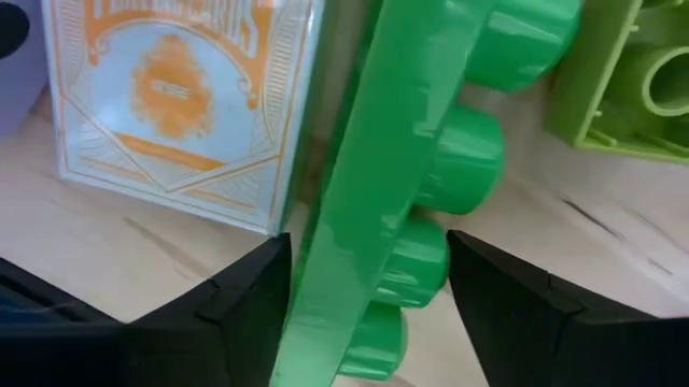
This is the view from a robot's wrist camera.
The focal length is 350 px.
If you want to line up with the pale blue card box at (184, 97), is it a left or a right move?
left
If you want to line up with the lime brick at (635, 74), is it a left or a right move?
right
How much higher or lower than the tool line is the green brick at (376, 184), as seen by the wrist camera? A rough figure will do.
up: 1 inch
